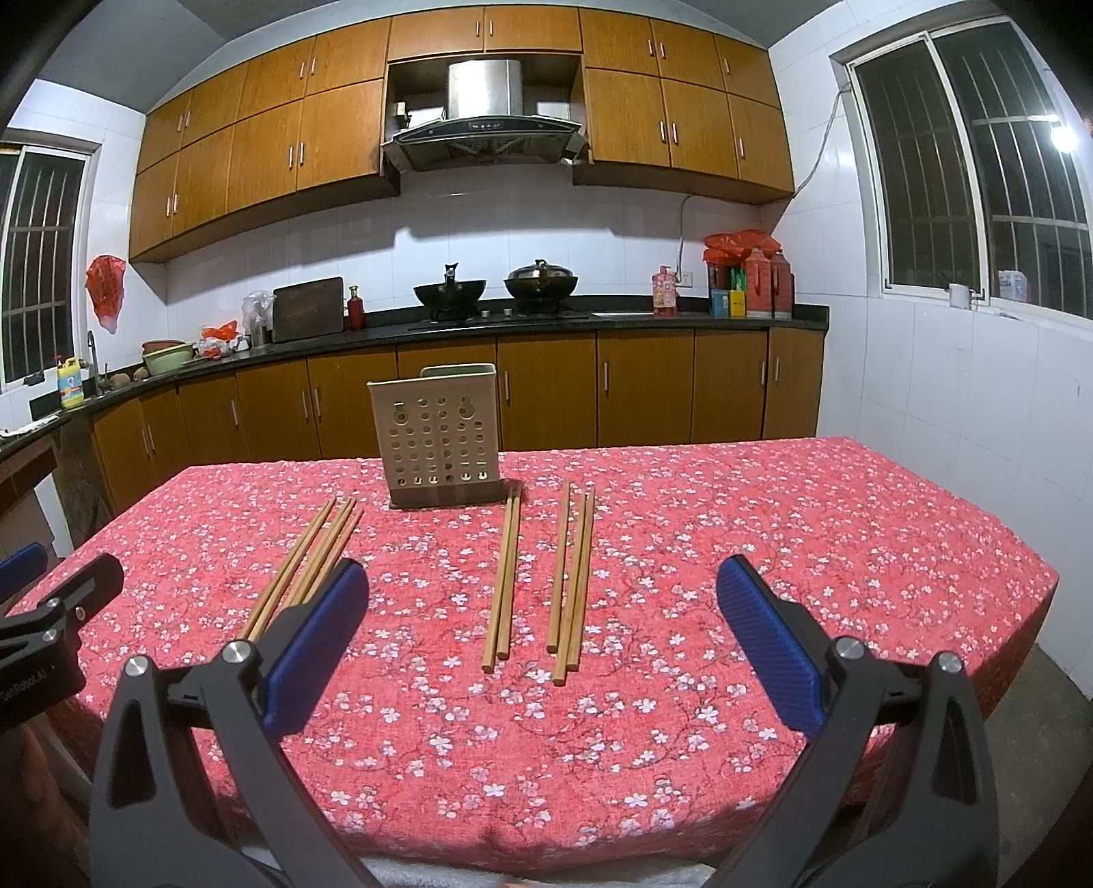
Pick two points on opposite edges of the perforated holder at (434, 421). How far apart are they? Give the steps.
Physical span ~ 12.6 cm
Edge pixels: (379, 440), (496, 431)
Span in pixels = sqrt((496 - 379)**2 + (440 - 431)**2) = 117 px
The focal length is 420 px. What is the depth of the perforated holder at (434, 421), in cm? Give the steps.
Depth = focal length * physical span / span in pixels = 420 * 12.6 / 117 = 45.2 cm
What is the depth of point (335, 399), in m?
1.494
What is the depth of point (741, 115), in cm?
145.6
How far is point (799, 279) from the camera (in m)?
1.779
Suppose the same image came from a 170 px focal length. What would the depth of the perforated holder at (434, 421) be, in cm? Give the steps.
Depth = focal length * physical span / span in pixels = 170 * 12.6 / 117 = 18.3 cm
